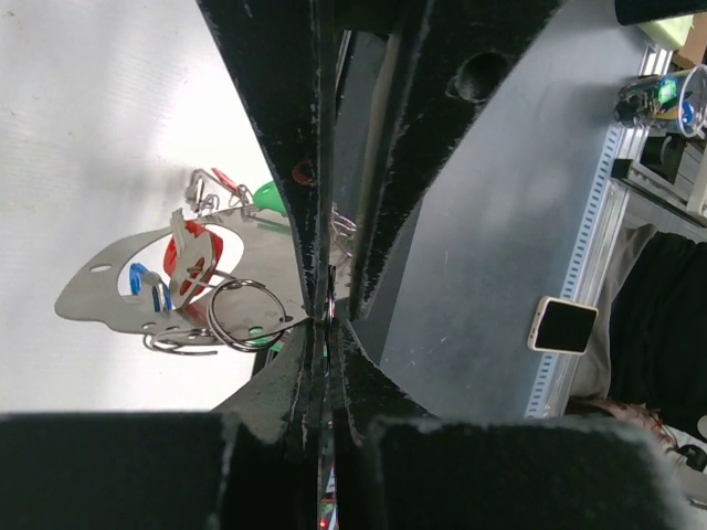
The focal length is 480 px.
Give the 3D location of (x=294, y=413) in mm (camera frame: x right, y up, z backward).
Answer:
(-9, -24, -76)

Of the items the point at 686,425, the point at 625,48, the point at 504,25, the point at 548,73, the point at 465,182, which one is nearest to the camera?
the point at 504,25

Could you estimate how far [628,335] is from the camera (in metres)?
0.971

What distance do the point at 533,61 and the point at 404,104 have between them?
0.575 meters

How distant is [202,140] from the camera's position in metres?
0.359

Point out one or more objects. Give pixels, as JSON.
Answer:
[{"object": "keys", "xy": [191, 261]}]

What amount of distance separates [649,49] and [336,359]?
32.87 inches

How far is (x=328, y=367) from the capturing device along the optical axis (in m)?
0.102

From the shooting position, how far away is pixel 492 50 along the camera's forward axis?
7.4 cm

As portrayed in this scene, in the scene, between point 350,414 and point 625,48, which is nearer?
point 350,414

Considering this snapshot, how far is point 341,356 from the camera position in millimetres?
107

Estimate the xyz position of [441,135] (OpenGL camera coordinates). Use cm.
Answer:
(1.6, 2.4, -8.8)

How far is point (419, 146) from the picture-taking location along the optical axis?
0.296ft

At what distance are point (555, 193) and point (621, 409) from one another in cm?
51.5

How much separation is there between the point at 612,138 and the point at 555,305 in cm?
26.3

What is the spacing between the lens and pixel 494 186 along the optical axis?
58.4cm

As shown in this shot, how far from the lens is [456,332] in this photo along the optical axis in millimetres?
599

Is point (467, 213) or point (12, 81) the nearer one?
point (12, 81)
